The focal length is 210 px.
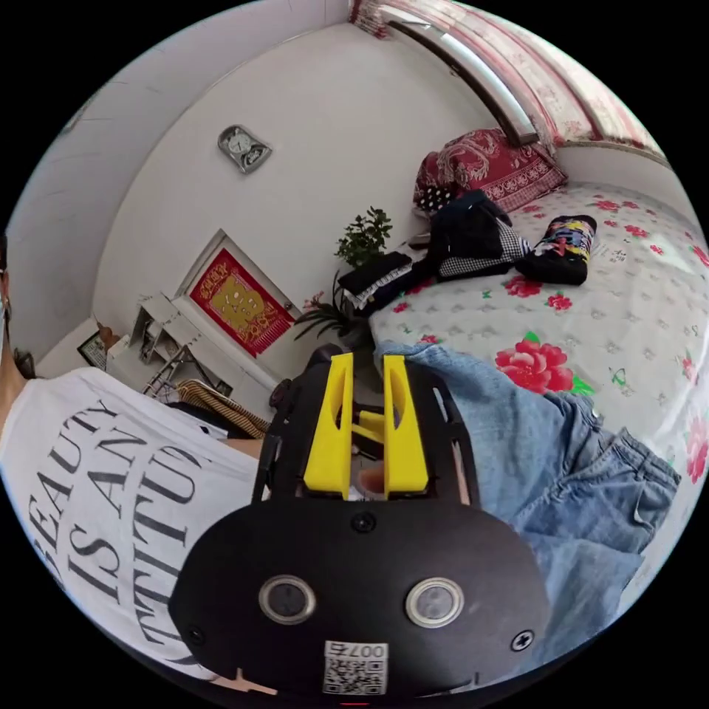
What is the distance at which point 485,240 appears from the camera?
2.228ft

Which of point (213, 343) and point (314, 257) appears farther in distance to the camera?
point (213, 343)

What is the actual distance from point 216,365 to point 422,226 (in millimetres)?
2745

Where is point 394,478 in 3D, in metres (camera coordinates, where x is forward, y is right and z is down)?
(0.060, 0.012, 0.037)

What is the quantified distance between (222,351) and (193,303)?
0.739 meters

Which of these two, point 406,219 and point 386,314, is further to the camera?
point 406,219

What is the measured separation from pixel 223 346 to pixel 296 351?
991 mm

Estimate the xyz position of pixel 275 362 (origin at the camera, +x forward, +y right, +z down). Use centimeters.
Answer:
(265.5, -108.3, -0.8)

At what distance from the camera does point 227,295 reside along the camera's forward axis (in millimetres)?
2083

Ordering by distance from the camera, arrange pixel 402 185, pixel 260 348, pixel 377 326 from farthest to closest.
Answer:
pixel 260 348
pixel 402 185
pixel 377 326

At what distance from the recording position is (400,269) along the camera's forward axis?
1.027m

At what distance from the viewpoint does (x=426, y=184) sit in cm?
131.2

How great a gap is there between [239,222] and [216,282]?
0.805 metres

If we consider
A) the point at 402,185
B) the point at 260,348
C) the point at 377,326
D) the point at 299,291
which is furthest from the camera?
the point at 260,348

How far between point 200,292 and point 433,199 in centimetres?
264.9

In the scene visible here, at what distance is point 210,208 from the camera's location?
1.365m

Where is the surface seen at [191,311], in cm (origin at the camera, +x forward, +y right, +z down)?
(208.5, -206.7, -64.6)

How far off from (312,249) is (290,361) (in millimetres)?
1446

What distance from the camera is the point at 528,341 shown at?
1.551ft

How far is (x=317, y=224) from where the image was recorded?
158.0 cm

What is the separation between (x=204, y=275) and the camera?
6.281 ft

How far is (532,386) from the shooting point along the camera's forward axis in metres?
0.397

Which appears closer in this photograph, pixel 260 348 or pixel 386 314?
pixel 386 314
